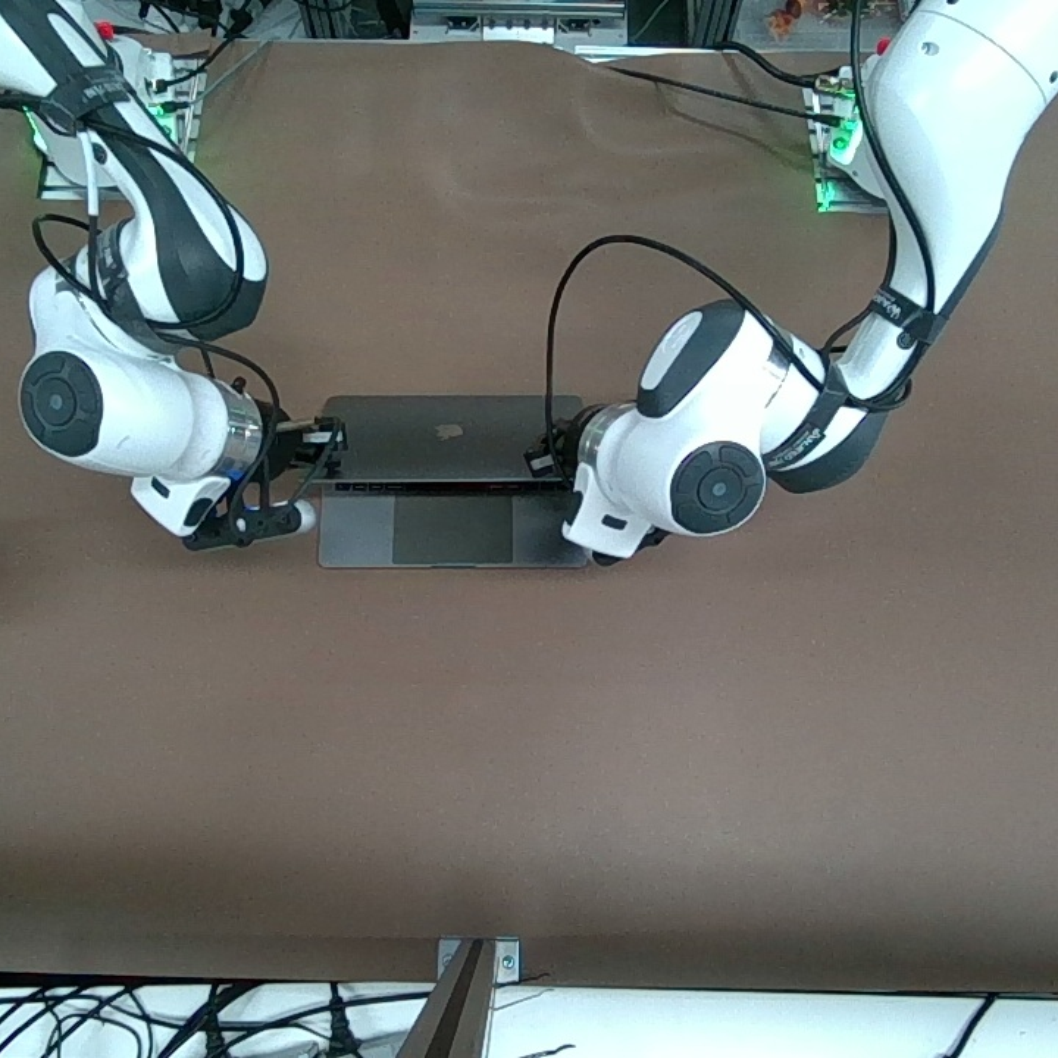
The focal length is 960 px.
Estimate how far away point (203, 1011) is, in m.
0.928
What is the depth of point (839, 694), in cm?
104.3
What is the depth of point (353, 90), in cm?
129.9
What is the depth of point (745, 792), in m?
1.015
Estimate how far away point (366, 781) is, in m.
1.016
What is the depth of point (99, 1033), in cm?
94.4
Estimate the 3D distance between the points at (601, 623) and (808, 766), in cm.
26.5
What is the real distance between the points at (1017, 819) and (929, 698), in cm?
14.6
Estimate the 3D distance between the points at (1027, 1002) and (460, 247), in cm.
104.4
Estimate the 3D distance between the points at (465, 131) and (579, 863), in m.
0.927
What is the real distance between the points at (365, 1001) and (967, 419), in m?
0.940
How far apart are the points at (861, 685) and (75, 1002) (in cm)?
87.6
